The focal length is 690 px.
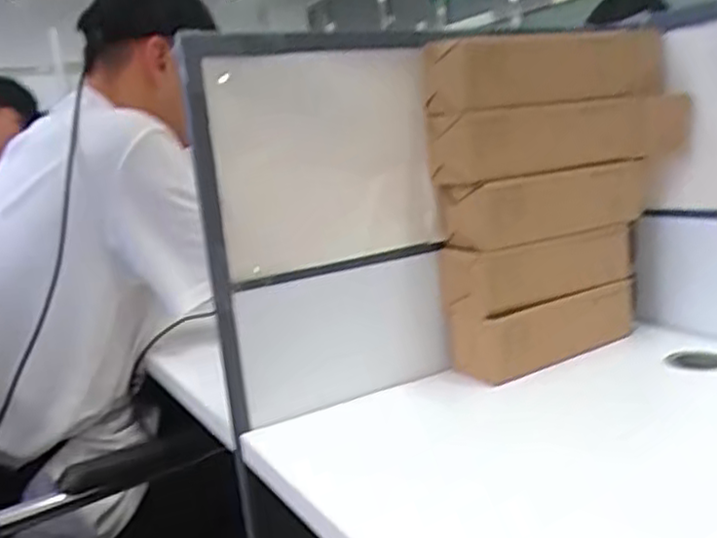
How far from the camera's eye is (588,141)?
72.2 centimetres

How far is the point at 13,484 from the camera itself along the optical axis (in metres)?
0.910

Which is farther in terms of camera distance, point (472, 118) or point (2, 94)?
point (2, 94)

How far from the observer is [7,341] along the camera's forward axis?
999 mm

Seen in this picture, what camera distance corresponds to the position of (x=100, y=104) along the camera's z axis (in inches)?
38.36

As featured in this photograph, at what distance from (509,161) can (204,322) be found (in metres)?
0.519

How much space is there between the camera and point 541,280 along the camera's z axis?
2.308 feet

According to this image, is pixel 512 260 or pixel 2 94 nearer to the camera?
pixel 512 260

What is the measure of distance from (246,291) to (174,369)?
0.353 meters

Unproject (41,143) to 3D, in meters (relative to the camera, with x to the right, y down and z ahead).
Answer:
(-0.405, -0.160, 0.880)

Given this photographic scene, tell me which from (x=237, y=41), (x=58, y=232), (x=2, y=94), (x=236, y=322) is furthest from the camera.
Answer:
(x=2, y=94)

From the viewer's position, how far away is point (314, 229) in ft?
2.820

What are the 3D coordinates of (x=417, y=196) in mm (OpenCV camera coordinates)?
(62, -76, 720)

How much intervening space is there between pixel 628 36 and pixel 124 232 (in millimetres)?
705

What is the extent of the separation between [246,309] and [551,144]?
1.145 feet

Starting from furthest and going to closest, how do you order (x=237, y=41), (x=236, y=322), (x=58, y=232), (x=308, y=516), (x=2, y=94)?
(x=2, y=94)
(x=58, y=232)
(x=236, y=322)
(x=237, y=41)
(x=308, y=516)

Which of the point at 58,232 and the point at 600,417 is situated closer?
the point at 600,417

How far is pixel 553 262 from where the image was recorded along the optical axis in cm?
71.2

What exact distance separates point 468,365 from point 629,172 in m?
0.284

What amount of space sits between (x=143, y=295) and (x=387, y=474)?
46.0 cm

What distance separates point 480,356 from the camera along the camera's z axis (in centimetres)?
69.1

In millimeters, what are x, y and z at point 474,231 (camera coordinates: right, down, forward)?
(118, -38, 700)

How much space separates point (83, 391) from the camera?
3.017ft
